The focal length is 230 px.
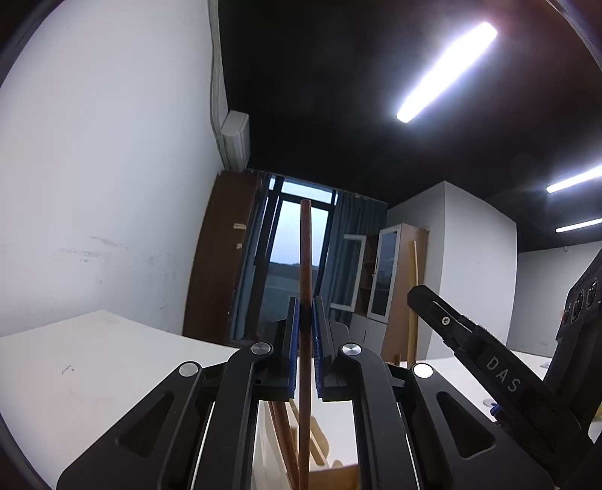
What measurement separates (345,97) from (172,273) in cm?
204.3

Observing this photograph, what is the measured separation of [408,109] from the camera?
1.419m

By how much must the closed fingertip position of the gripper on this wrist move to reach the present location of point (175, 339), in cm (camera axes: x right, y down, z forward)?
(-45.1, 27.7, 54.0)

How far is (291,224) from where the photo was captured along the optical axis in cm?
342.0

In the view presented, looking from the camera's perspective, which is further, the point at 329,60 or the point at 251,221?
the point at 251,221

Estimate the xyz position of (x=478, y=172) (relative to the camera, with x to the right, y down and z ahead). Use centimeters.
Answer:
(199.3, -88.8, 200.6)

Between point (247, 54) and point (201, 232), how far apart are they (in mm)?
1682

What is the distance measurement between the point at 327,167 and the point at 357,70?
1.605 meters

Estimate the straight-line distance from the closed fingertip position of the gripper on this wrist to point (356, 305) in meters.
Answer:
3.002

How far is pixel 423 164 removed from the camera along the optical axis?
7.521ft

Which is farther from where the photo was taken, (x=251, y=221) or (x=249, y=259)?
(x=249, y=259)

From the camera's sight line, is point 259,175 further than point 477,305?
Yes

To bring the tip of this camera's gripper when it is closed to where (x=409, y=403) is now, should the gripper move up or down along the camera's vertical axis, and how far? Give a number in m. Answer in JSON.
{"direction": "down", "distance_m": 0.019}

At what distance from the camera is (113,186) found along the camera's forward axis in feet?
2.191

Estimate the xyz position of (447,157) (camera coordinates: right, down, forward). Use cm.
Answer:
(153.9, -99.4, 202.0)

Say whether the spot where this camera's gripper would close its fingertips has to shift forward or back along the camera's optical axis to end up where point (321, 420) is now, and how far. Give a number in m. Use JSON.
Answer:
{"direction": "forward", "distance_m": 0.277}

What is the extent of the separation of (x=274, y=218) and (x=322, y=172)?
0.961 m

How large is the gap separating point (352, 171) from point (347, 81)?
148.9cm

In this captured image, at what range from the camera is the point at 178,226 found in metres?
1.534

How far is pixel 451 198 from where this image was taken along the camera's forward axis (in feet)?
7.166

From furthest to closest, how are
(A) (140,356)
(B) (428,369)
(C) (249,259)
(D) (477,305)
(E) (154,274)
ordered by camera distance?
(C) (249,259) > (D) (477,305) > (E) (154,274) > (A) (140,356) > (B) (428,369)

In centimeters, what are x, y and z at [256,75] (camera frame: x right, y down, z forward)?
(-41.0, -146.6, 151.7)

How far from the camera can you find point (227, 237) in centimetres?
215.5

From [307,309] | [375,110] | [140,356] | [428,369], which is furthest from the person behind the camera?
[375,110]

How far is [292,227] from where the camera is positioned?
3.419 metres

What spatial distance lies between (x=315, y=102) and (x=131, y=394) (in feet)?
7.487

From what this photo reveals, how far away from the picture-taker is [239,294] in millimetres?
3023
